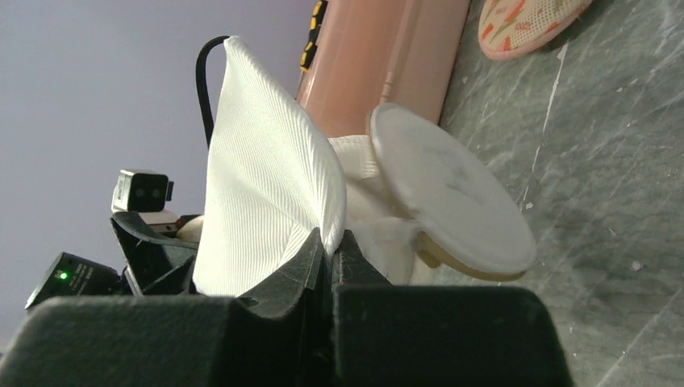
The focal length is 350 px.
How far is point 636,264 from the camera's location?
0.777 ft

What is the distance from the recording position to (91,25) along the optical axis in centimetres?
68.9

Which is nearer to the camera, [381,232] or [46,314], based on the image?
[46,314]

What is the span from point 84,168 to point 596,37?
2.834 ft

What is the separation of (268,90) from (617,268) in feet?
0.873

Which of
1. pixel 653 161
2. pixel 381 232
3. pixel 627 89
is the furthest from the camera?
pixel 627 89

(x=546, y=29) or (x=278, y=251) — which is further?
(x=546, y=29)

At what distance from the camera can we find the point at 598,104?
0.982 feet

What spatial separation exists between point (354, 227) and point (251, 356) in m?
0.096

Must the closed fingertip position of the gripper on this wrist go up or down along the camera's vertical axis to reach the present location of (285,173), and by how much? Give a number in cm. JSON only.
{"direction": "up", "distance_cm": 2.6}

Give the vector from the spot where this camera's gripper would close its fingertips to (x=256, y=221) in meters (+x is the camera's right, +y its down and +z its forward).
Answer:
(-0.038, -0.005, 0.016)

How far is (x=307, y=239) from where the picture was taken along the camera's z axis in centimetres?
12.3

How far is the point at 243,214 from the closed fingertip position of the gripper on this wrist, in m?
0.050

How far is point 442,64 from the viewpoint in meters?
0.549

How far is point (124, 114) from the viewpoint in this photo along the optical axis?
71.4cm

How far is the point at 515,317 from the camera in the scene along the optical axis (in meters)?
0.032

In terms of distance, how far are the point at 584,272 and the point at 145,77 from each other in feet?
2.653

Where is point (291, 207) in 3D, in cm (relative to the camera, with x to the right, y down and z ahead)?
(-2.4, 0.7, 14.8)

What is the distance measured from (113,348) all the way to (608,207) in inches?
12.72

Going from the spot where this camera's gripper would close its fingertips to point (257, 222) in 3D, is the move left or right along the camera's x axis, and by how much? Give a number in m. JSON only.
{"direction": "left", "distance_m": 0.037}

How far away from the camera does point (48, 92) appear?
682 millimetres

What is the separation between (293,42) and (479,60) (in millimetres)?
449

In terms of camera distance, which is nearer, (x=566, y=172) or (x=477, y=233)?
(x=477, y=233)

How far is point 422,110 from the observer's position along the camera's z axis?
21.09 inches

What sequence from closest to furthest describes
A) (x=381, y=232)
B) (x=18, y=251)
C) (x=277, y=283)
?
(x=277, y=283) → (x=381, y=232) → (x=18, y=251)

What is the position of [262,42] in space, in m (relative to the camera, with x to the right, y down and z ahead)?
(-0.189, -0.330, 0.769)

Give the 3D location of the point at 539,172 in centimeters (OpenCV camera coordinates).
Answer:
(18.7, -1.9, 34.1)
